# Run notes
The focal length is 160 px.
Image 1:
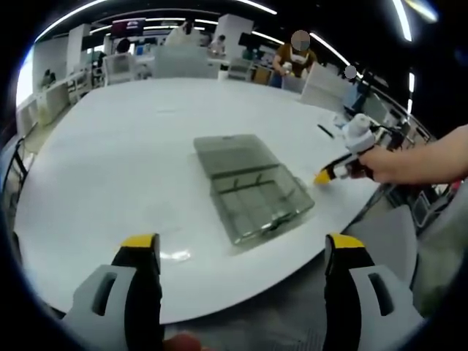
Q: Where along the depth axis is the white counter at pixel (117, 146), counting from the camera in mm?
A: ~306 mm.
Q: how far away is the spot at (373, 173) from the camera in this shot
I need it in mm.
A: ~251 mm.
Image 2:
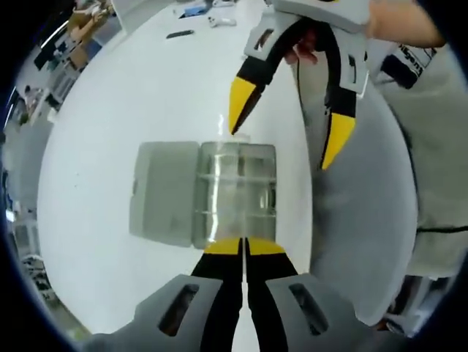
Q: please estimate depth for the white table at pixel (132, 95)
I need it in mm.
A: ~320 mm.
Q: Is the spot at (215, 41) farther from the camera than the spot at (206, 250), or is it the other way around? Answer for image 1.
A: The spot at (215, 41).
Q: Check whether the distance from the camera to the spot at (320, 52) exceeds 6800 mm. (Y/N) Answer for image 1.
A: N.
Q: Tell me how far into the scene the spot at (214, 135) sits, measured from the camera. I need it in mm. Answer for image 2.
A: ~289 mm.
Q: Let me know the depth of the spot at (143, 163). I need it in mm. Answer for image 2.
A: ~241 mm.
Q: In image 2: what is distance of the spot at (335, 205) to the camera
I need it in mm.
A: ~259 mm.
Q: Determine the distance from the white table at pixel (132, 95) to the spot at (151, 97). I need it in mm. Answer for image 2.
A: ~83 mm.
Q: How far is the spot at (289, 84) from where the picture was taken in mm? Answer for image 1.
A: ~1389 mm.
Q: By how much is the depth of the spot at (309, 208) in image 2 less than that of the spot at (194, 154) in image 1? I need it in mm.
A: 94 mm.
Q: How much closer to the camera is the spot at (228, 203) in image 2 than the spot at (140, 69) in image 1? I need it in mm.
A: 1240 mm.
